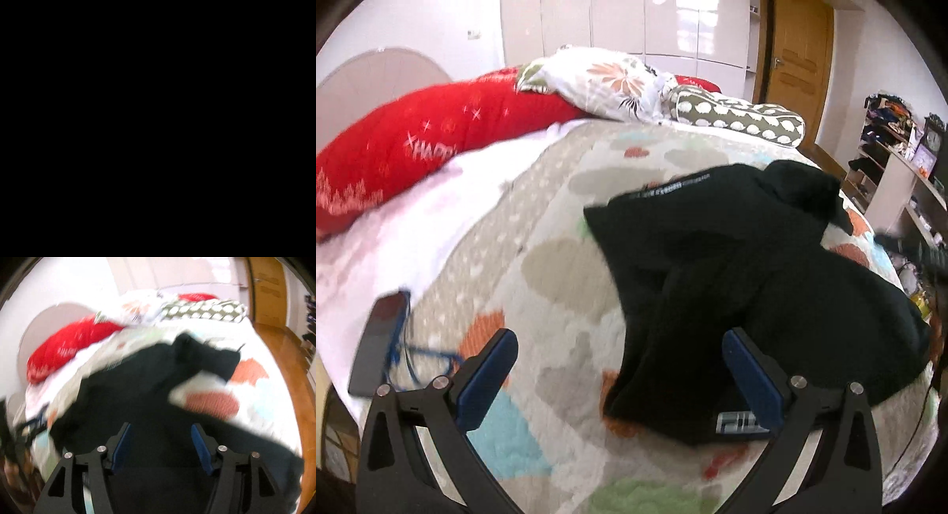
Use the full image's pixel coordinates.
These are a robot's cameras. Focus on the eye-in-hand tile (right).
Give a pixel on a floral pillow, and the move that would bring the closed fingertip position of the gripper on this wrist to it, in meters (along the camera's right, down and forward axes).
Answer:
[608,82], offset (-0.028, -0.490, 0.382)

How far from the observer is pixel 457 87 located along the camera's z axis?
40.8cm

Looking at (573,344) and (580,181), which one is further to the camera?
(580,181)

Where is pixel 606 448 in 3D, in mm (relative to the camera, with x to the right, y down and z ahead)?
(-9, 130, 129)

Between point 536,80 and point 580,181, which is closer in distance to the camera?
point 580,181

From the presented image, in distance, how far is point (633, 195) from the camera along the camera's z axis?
1.047 ft

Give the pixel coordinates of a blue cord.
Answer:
(435, 353)

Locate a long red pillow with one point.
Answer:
(414, 146)

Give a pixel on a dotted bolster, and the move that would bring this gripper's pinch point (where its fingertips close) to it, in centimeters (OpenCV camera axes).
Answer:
(737,114), offset (32.0, -42.3, 38.9)

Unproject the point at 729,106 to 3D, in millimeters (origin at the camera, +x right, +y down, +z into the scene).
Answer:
(309, -427, 534)

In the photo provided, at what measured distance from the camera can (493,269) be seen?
0.24 metres

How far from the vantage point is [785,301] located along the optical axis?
0.608ft

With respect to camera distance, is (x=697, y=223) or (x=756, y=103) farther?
(x=756, y=103)

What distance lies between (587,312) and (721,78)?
2.16m

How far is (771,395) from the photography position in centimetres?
6.0

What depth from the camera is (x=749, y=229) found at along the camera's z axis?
0.26m

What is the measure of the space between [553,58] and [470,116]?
0.29m

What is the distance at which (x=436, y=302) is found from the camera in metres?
0.21

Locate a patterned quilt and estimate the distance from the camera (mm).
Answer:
(538, 252), 261 mm

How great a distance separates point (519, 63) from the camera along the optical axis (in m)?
1.57

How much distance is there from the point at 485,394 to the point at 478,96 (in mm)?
650

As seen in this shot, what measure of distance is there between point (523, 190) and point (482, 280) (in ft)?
0.57
